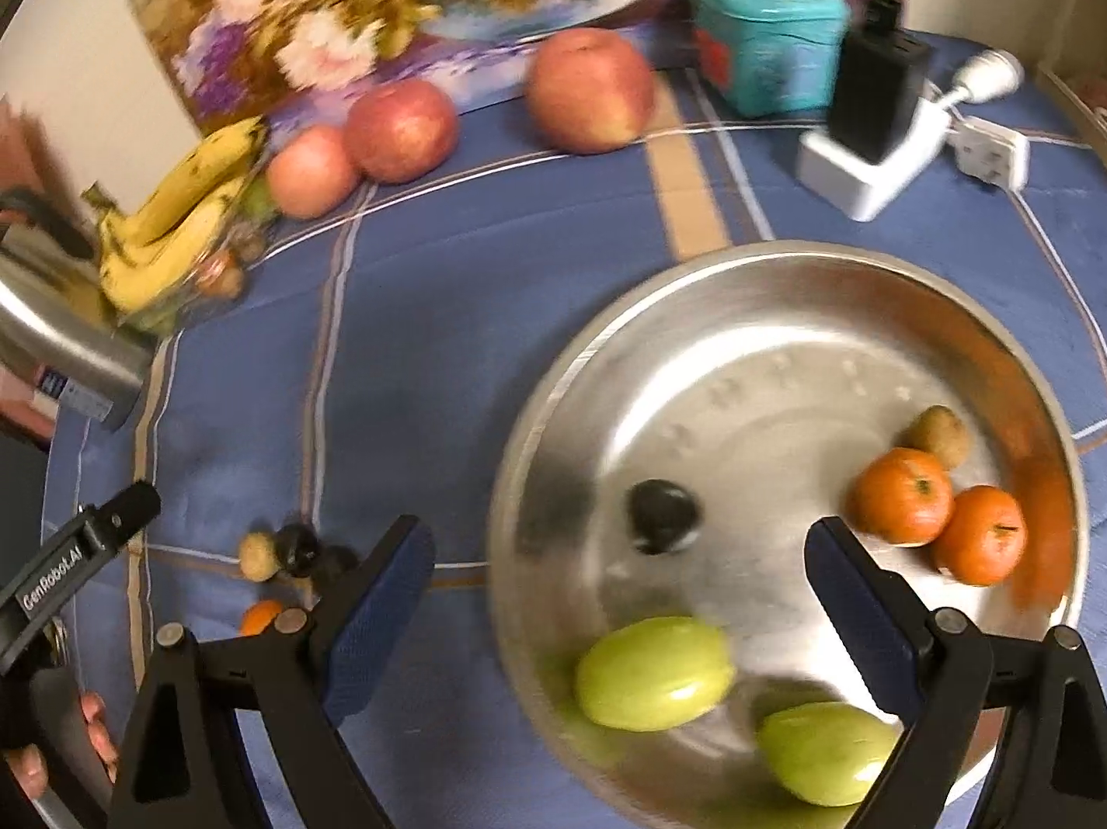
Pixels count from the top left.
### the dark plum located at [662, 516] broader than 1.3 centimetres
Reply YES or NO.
YES

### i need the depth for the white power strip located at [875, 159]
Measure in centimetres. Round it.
19

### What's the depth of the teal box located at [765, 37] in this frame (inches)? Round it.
8

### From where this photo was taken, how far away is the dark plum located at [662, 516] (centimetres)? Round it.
16

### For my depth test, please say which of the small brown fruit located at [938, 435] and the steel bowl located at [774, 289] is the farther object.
steel bowl

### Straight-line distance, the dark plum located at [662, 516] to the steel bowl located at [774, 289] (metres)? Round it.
0.10

